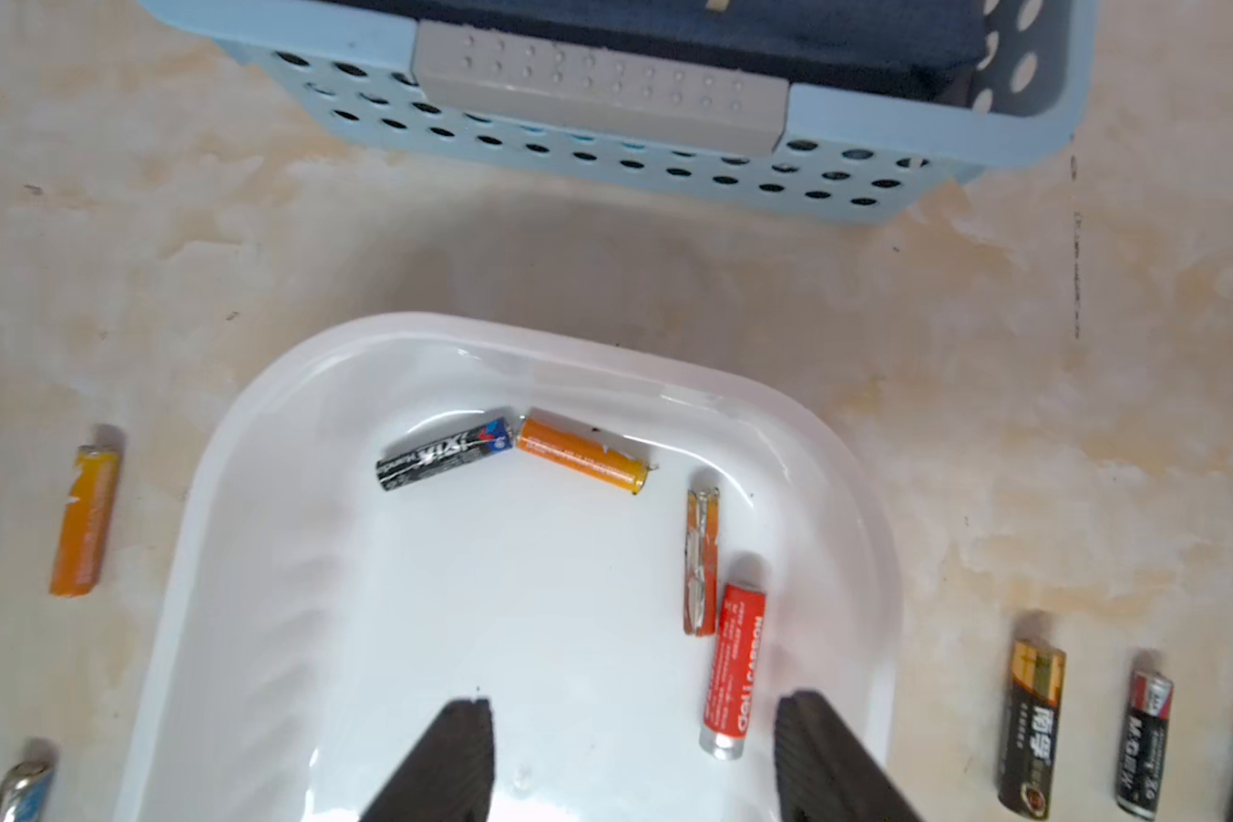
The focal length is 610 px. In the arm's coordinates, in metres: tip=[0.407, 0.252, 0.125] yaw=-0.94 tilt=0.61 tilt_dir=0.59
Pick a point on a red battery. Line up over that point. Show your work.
Red battery: at (734, 668)
Going straight down, the gripper lands at: (620, 612)
Offset right in the picture: about 0.036 m
Offset up in the picture: about -0.014 m
Picture right, in the arm's axes = (cos(yaw), sin(yaw)) = (cos(-0.94), sin(-0.94)) = (0.590, -0.808)
Picture up, in the arm's axes = (-sin(yaw), cos(yaw)) = (0.808, 0.590)
Move = offset right * picture right + offset up * picture up = 0.036 * (0.590, -0.808) + (-0.014) * (0.808, 0.590) = (0.010, -0.037) m
New position = tip + move = (0.407, 0.252) + (0.010, -0.037) = (0.417, 0.215) m
Distance to move = sqrt(0.010^2 + (-0.037)^2) = 0.038 m
Already lined up (within 0.02 m)? 0.038 >= 0.02, so no
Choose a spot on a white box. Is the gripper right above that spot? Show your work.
White box: at (333, 616)
Going straight down, the gripper lands at: (620, 612)
Offset right in the picture: about -0.091 m
Offset up in the picture: about -0.001 m
Picture right, in the arm's axes = (cos(yaw), sin(yaw)) = (cos(-0.94), sin(-0.94)) = (0.590, -0.808)
Picture up, in the arm's axes = (-sin(yaw), cos(yaw)) = (0.808, 0.590)
Move = offset right * picture right + offset up * picture up = -0.091 * (0.590, -0.808) + (-0.001) * (0.808, 0.590) = (-0.054, 0.073) m
New position = tip + move = (0.407, 0.252) + (-0.054, 0.073) = (0.353, 0.325) m
Distance to move = sqrt((-0.054)^2 + 0.073^2) = 0.091 m
Lined up (within 0.02 m)? 0.091 >= 0.02, so no
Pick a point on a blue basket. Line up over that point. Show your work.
Blue basket: at (600, 85)
Going straight down, the gripper lands at: (620, 612)
Offset right in the picture: about -0.006 m
Offset up in the picture: about 0.119 m
Picture right, in the arm's axes = (cos(yaw), sin(yaw)) = (cos(-0.94), sin(-0.94)) = (0.590, -0.808)
Picture up, in the arm's axes = (-sin(yaw), cos(yaw)) = (0.808, 0.590)
Move = offset right * picture right + offset up * picture up = -0.006 * (0.590, -0.808) + 0.119 * (0.808, 0.590) = (0.093, 0.075) m
New position = tip + move = (0.407, 0.252) + (0.093, 0.075) = (0.500, 0.327) m
Distance to move = sqrt(0.093^2 + 0.075^2) = 0.119 m
Already lined up (within 0.02 m)? 0.119 >= 0.02, so no
